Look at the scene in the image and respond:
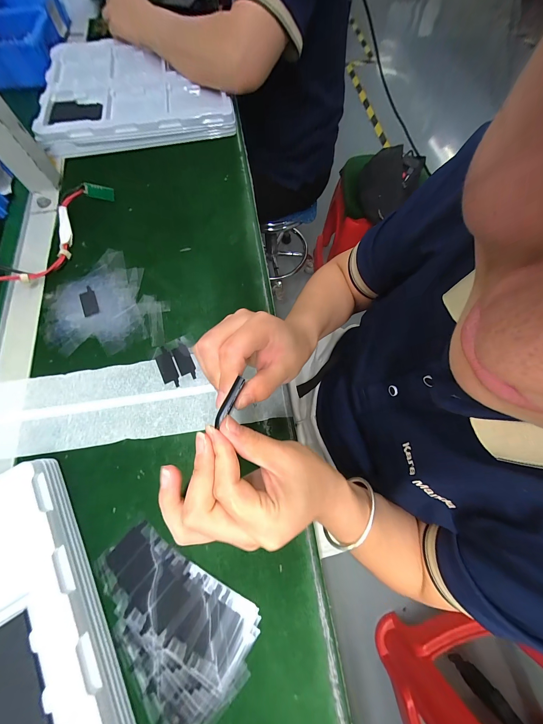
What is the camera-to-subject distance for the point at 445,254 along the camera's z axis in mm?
218

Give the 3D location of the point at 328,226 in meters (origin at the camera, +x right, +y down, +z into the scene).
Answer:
(0.231, -0.553, 1.065)

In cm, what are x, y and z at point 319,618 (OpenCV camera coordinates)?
(4.2, 22.4, 22.9)

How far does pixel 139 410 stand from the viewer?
0.984 feet

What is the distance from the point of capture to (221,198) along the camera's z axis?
0.399 meters

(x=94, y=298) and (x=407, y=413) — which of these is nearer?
(x=407, y=413)

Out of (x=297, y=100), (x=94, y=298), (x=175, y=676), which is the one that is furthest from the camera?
(x=297, y=100)

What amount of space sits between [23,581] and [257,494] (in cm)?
24.5

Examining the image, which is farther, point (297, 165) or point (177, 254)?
point (297, 165)

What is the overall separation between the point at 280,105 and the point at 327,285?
17.10 inches

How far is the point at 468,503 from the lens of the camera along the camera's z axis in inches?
8.24

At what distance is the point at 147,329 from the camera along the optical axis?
13.17 inches

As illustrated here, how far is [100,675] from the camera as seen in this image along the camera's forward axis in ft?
0.682

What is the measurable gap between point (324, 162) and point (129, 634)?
3.094 ft

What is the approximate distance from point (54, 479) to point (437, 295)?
399 millimetres

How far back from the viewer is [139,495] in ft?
0.882

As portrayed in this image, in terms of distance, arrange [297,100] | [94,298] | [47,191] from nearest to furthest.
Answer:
[94,298] → [47,191] → [297,100]

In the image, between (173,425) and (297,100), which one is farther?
(297,100)

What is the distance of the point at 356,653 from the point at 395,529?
1.077 meters

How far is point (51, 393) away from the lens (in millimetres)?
309

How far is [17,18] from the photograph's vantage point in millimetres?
488

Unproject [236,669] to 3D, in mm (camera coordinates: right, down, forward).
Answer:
(-29, 255, 219)

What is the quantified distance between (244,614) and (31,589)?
0.182 m
